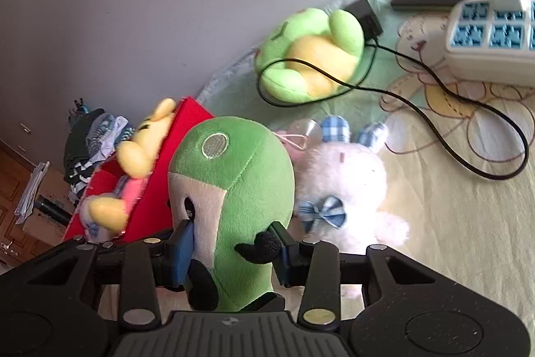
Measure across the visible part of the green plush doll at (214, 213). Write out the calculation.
Real size ≈ 5.8 cm
Edges: (172, 213), (291, 213)
Size in pixels = 291 - 172 = 119 px
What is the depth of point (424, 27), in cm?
30.4
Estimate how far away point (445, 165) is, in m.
0.204
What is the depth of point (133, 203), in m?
0.283
